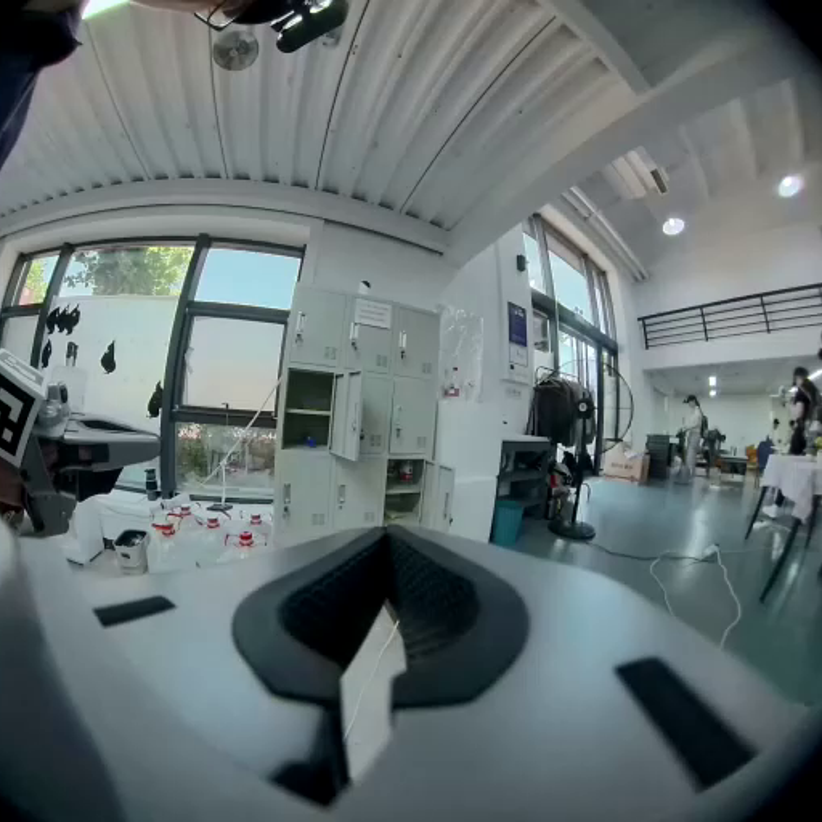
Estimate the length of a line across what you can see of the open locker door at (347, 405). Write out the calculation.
True size ≈ 40.5 cm
Endpoints: (344, 458), (349, 374)
Size in the image = √((349 − 344)² + (458 − 374)²) = 84 px
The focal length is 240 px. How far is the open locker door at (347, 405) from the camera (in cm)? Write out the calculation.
Distance from the camera = focal length × true size ÷ size in the image = 240 × 40.5 ÷ 84 = 115.7 cm
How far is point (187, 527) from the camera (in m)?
1.02
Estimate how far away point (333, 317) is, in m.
1.25
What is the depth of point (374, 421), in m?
1.32
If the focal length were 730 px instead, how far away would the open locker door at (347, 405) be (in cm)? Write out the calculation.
Distance from the camera = focal length × true size ÷ size in the image = 730 × 40.5 ÷ 84 = 352.0 cm
